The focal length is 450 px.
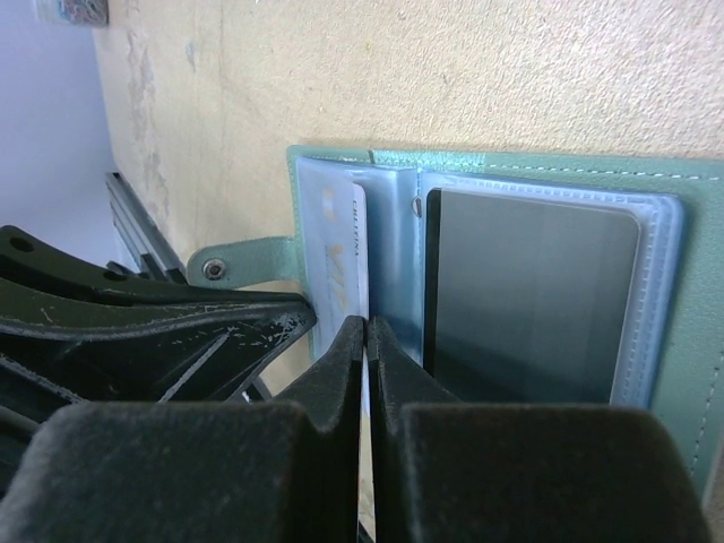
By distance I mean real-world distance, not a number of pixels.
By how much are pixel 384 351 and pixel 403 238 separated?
40 millimetres

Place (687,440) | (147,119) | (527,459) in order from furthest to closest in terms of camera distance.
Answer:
(147,119)
(687,440)
(527,459)

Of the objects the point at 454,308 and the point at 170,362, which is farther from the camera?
the point at 170,362

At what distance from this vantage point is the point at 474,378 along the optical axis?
12.3cm

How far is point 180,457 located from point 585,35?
0.099m

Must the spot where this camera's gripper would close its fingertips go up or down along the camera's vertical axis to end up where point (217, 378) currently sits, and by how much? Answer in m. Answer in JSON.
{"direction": "down", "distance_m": 0.027}

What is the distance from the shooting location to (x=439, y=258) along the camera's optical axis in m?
0.123

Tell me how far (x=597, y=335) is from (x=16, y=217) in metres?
0.693

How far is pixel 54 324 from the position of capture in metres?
0.144

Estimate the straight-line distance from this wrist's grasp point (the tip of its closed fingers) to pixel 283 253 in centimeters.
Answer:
6.7

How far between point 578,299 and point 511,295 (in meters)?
0.017

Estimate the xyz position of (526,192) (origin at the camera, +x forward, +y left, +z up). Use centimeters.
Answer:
(9.9, -3.5, 1.9)

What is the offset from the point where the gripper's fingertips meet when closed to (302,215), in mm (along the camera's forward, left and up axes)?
(29, 26, 41)

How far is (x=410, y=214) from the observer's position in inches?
5.17

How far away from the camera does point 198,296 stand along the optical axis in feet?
0.589

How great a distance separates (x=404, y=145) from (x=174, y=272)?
35.7 centimetres

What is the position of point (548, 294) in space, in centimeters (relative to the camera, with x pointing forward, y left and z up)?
(9.9, -4.0, -0.4)

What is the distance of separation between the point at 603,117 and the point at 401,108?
61mm

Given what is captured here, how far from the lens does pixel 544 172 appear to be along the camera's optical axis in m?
0.099

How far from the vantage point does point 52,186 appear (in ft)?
1.857

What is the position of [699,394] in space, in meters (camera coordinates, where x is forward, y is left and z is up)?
(0.082, -0.062, -0.022)

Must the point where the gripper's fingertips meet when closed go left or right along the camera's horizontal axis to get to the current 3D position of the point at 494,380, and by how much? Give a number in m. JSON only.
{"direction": "right", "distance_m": 0.034}

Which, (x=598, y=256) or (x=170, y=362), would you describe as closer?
(x=598, y=256)

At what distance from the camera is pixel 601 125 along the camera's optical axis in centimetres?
8.8

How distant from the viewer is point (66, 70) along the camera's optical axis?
1.679ft

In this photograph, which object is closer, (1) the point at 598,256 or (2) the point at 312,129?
(1) the point at 598,256

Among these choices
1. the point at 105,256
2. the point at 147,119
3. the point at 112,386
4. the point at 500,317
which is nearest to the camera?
the point at 500,317
